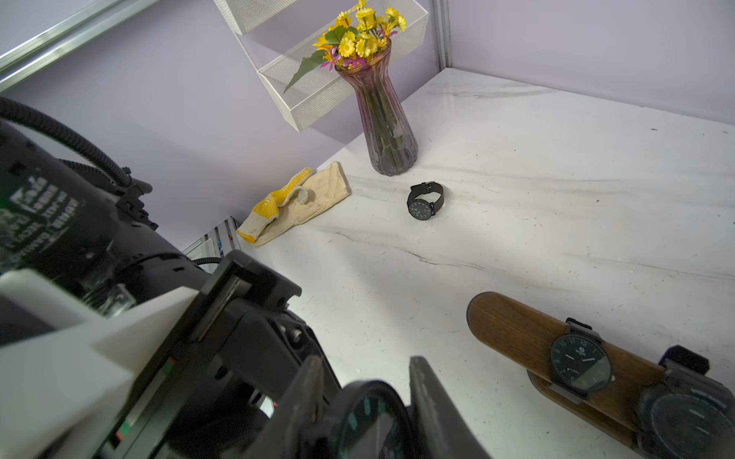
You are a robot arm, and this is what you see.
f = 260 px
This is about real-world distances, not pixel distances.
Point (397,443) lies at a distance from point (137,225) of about 8 inches.
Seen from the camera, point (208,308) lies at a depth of 5 inches.
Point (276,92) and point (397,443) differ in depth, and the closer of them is point (397,443).
